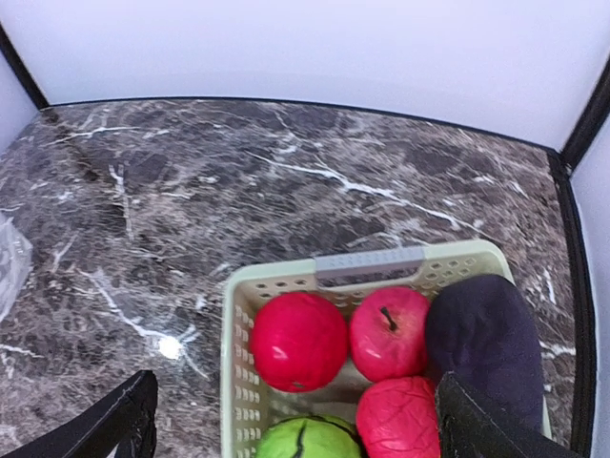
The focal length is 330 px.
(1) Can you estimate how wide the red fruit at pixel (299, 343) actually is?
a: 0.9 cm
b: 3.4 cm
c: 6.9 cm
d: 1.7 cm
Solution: c
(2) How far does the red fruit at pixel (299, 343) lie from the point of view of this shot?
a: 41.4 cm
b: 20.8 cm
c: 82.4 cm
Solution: b
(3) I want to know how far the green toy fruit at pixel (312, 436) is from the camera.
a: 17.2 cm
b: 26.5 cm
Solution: a
